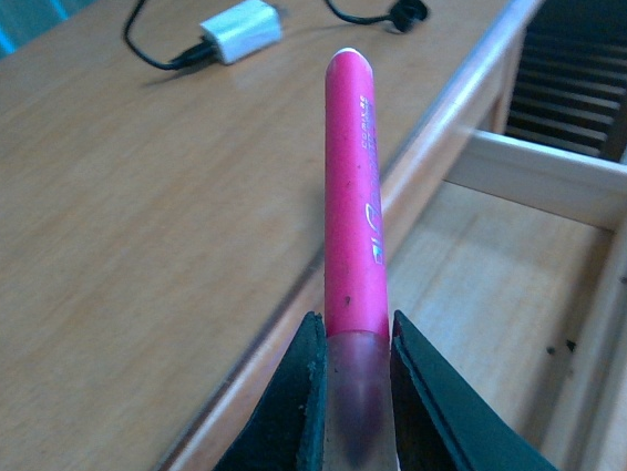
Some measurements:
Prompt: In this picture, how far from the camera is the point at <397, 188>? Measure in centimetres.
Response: 23.7 centimetres.

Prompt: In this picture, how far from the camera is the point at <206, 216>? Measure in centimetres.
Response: 24.4 centimetres.

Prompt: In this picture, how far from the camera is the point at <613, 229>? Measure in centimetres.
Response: 35.1 centimetres.

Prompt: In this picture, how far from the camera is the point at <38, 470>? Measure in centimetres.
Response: 16.7 centimetres.

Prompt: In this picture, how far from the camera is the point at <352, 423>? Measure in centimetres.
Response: 7.4 centimetres.

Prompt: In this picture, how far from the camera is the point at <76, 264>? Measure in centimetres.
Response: 23.9 centimetres.

